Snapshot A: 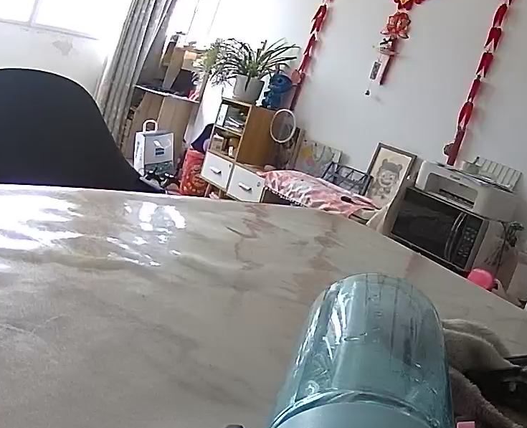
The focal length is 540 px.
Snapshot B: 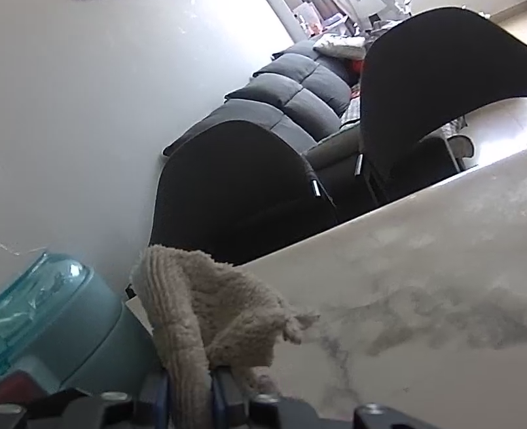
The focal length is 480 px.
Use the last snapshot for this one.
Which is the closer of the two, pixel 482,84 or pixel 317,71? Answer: pixel 482,84
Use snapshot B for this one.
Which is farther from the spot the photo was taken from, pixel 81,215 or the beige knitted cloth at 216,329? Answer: pixel 81,215
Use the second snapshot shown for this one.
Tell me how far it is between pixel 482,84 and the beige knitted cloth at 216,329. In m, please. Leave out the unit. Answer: 1.08
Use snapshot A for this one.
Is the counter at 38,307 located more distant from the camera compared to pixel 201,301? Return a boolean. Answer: false
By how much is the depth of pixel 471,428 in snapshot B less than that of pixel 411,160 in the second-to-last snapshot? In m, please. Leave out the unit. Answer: 2.49
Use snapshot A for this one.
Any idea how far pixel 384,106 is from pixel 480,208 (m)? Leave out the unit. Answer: 0.99
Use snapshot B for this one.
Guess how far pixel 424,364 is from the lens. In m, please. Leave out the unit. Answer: 0.26
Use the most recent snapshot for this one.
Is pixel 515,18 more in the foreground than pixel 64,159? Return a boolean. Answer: false
